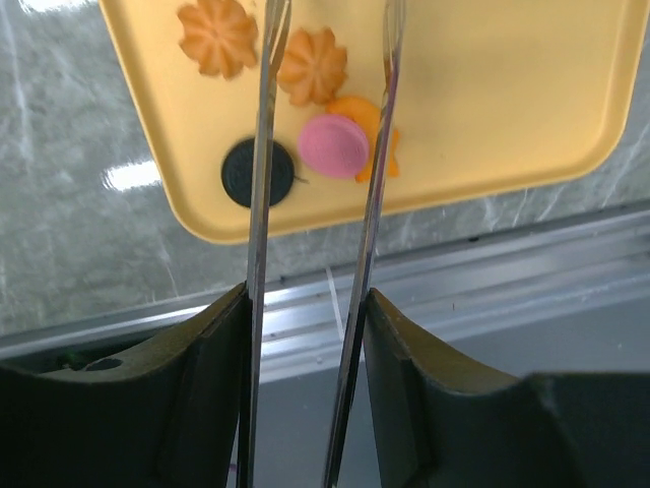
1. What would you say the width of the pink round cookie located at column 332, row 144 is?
0.042 m
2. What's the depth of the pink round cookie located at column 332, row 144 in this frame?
0.239 m
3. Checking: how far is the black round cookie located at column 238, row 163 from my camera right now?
0.243 m
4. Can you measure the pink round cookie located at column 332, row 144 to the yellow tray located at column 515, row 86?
0.128 m
